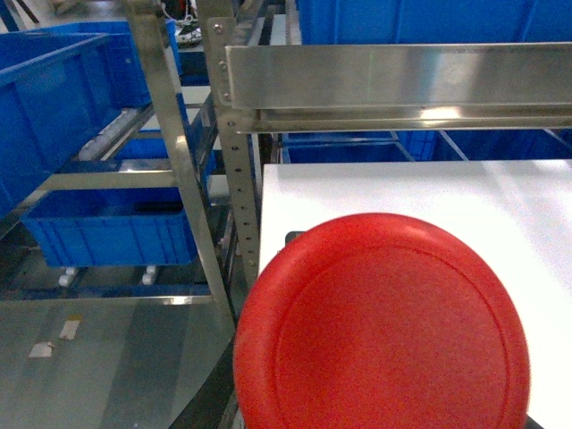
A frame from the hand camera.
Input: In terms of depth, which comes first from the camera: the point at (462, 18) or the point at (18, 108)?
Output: point at (462, 18)
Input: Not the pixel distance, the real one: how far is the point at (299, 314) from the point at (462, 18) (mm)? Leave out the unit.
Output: 433
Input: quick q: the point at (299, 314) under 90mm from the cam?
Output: Yep
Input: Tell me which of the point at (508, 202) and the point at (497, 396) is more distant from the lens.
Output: point at (508, 202)
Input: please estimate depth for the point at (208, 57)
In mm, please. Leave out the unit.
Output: 523
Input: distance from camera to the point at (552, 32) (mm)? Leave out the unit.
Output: 407
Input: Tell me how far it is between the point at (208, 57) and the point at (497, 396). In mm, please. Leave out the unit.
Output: 555
